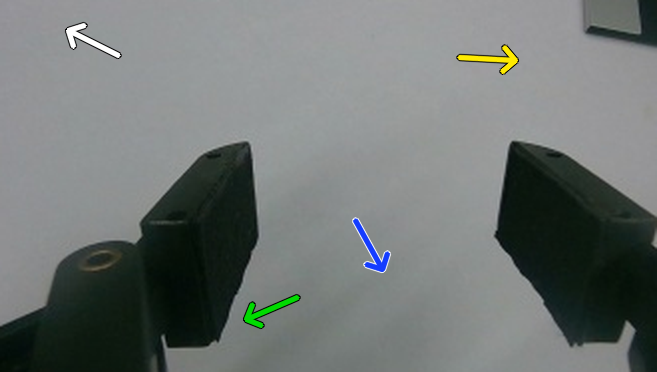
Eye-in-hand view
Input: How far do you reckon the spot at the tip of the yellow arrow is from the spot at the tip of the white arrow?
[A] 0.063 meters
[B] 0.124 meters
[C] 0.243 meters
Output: [C]
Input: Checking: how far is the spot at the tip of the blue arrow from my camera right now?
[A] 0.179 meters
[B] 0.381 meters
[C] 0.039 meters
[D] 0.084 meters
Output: [A]
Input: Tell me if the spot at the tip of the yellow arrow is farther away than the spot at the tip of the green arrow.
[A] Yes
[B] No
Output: [A]
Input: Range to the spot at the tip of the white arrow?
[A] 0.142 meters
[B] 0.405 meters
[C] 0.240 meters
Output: [C]
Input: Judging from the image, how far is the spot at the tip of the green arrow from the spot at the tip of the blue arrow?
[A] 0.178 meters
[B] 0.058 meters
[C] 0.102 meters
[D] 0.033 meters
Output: [B]
